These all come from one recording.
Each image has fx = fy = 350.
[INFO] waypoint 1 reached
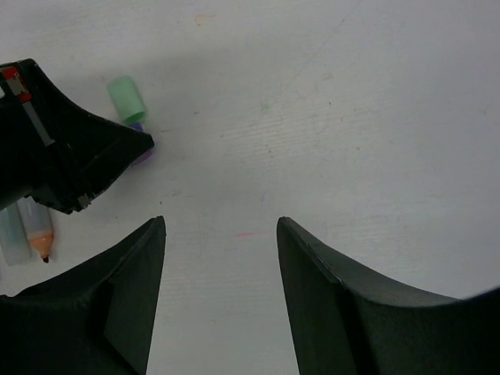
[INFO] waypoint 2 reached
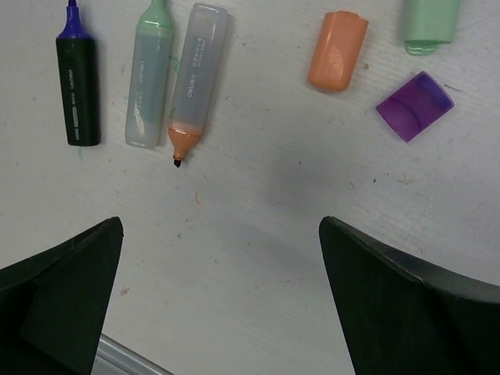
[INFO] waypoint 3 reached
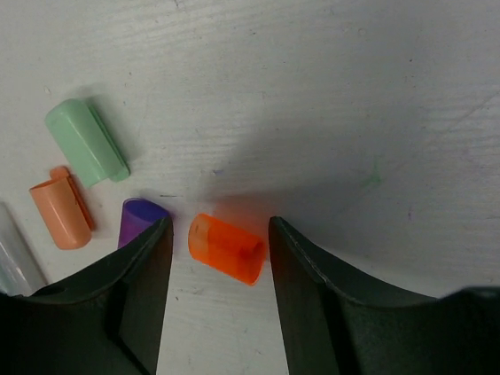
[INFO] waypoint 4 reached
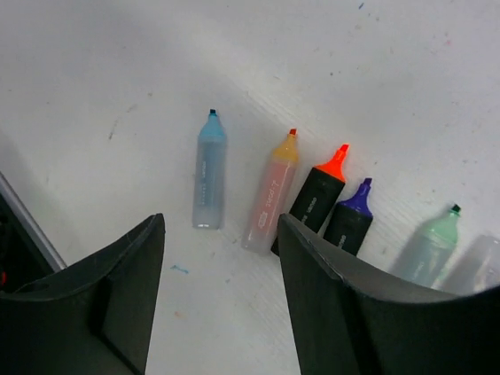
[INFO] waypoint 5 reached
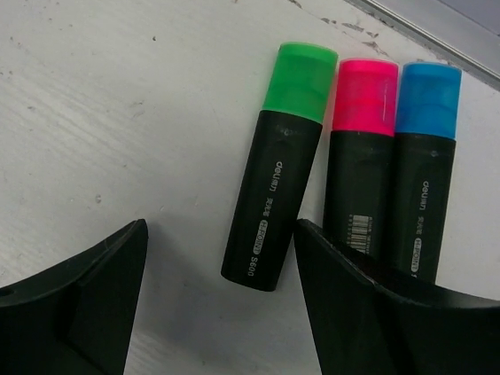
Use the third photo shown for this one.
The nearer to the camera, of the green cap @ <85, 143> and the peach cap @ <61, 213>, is the green cap.
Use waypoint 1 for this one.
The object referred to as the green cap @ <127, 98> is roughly 43 millimeters long.
